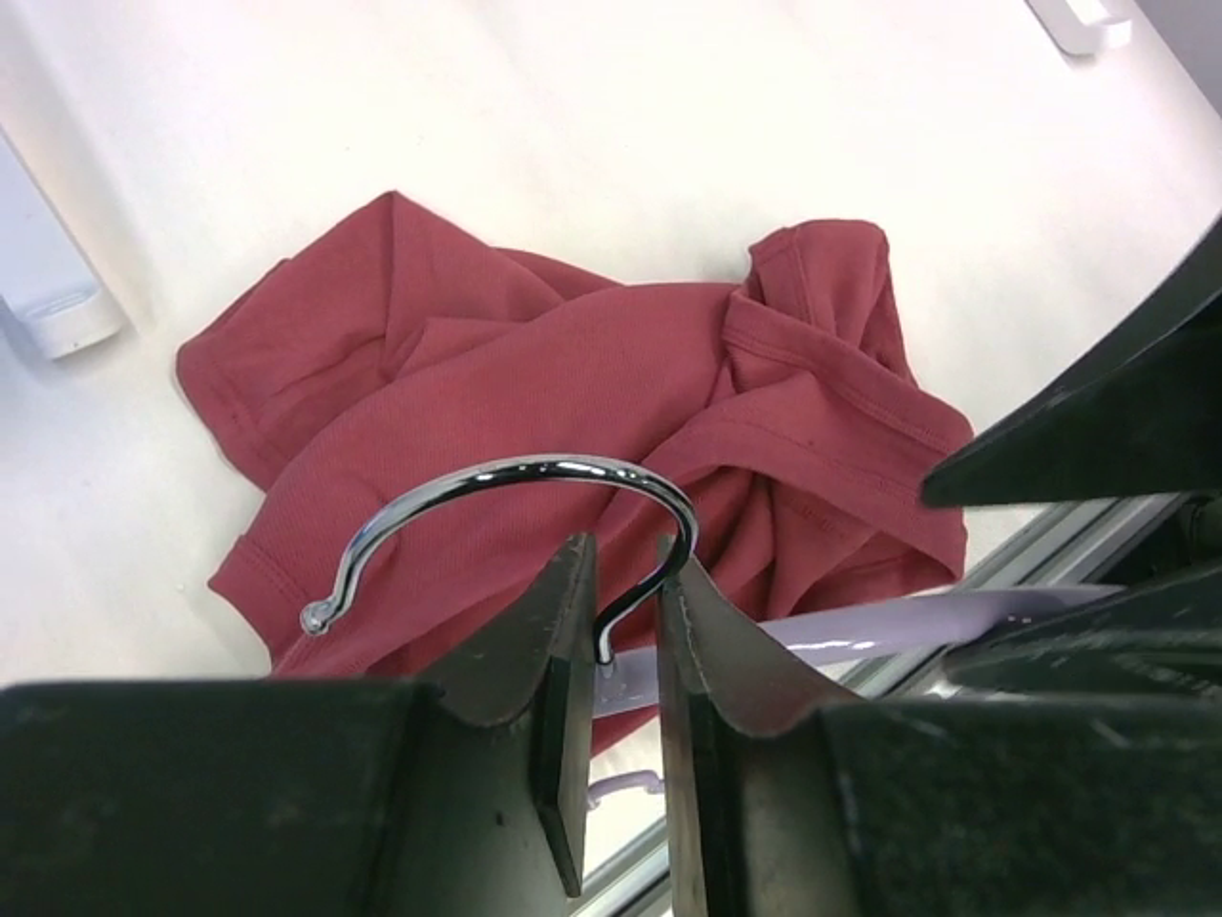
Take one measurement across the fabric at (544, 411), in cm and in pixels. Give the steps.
Actual size ≈ 29.8 cm
Opposite edges: (229, 458), (904, 358)
Size in pixels = √((904 − 229)² + (458 − 358)²) = 682 px
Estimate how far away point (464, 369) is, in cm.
28.5
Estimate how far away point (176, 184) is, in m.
0.30
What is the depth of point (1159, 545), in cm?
39.4
